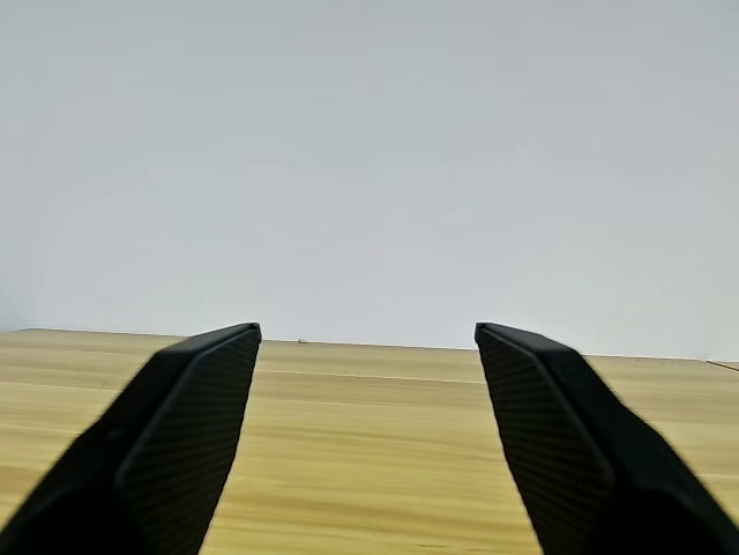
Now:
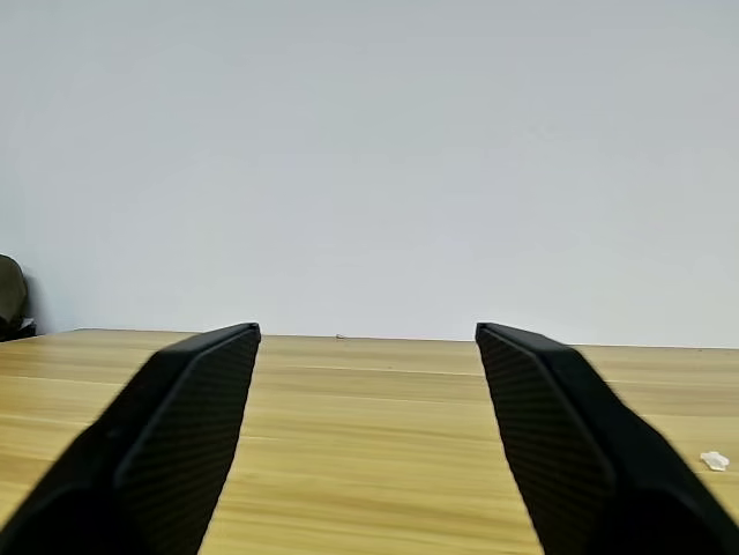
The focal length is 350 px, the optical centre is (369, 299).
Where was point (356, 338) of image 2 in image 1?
[319, 342]
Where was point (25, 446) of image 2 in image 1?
out of view
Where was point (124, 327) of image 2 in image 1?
[78, 328]
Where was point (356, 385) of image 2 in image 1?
[311, 388]
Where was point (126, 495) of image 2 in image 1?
on the gripper
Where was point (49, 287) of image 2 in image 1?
out of view
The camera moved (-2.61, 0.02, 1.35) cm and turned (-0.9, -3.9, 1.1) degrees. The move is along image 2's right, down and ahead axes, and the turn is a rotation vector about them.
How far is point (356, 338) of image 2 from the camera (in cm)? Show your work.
In image 1: (319, 342)
Lens distortion: small
With the camera's turn undone = (319, 342) rotated by (0.9, 3.9, -1.1) degrees = (344, 337)
Disparity in x = 344 - 356 = -12 px
Pixels from centre = 344 - 369 = -25 px
Depth = (focal length * move right - pixels from centre * move ahead) / disparity = (350 * (-2.61) - (-25) * 1.35) / (-12) = (-913.5 - (-33.75)) / (-12) = -879.75 / (-12) = 73.3 cm
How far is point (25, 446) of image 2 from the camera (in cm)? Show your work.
In image 1: out of view, so can't triangulate
Estimated depth ~ 32.2 cm
